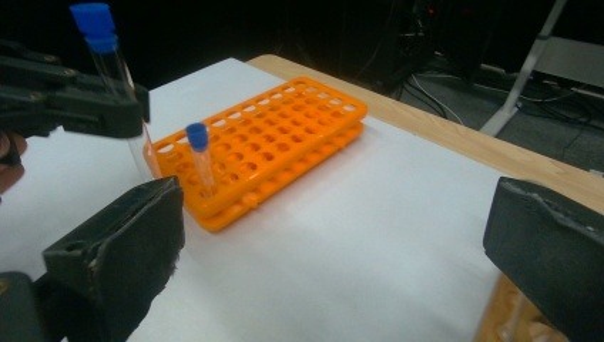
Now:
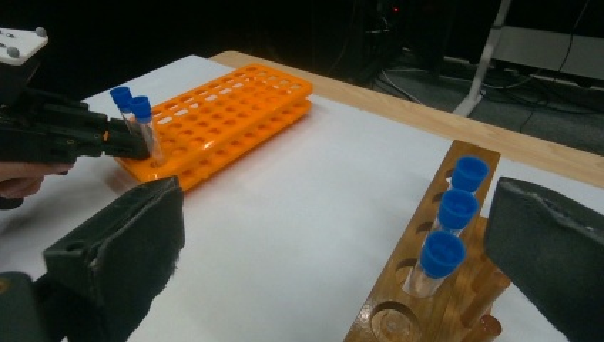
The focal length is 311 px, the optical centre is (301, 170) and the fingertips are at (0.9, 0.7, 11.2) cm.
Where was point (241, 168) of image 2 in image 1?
[290, 197]
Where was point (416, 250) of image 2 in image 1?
out of view
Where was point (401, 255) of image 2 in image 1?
out of view
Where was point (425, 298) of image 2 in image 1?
out of view
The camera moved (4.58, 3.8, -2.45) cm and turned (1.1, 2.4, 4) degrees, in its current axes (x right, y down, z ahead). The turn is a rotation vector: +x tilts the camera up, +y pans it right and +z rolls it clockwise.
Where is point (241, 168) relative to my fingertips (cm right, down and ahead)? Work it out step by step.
In image 1: (290, 197)
Lens distortion: small
Corrected for the turn = (290, 197) rotated by (-1.1, -2.4, -4) degrees = (279, 204)
Disparity in x = 279 - 241 = 38 px
Pixels from centre = 279 - 301 = -22 px
Depth = (focal length * move right - pixels from centre * move ahead) / disparity = (311 * 4.58 - (-22) * (-2.45)) / 38 = (1424.38 - 53.9) / 38 = 1370.48 / 38 = 36.1 cm
Right of the camera = (x - centre x) * depth / focal length = (241 - 301) * 36.1 / 311 = -7.0 cm
Down from the camera = (y - centre y) * depth / focal length = (168 - 170) * 36.1 / 311 = -0.2 cm
Offset = (right, down, depth) - fingertips = (-7.0, -0.2, 36.1) - (0.9, 0.7, 11.2) = (-7.9, -0.9, 24.9) cm
Between the fingers? no
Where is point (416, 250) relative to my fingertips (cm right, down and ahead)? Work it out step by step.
In image 1: out of view, so can't triangulate
Depth: about 17.5 cm
Right of the camera = (x - centre x) * depth / focal length = (416 - 301) * 17.5 / 311 = 6.5 cm
Down from the camera = (y - centre y) * depth / focal length = (250 - 170) * 17.5 / 311 = 4.5 cm
Offset = (right, down, depth) - fingertips = (6.5, 4.5, 17.5) - (0.9, 0.7, 11.2) = (5.6, 3.8, 6.3) cm
Between the fingers? no
